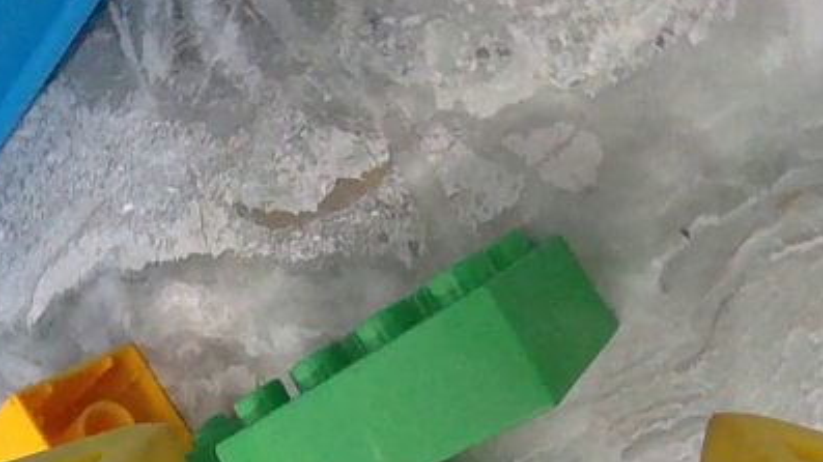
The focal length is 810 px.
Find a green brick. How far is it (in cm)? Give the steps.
Position in the image: (486, 349)
Edge pixels: (375, 315), (453, 454)
Apparent size = √((453 − 375)² + (454 − 315)²) = 159 px
True size ≈ 2.3 cm
Distance = focal length × true size ÷ apparent size = 810 × 2.3 ÷ 159 = 11.7 cm
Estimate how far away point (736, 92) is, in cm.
12.2
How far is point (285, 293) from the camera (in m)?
0.168
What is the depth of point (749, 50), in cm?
12.1
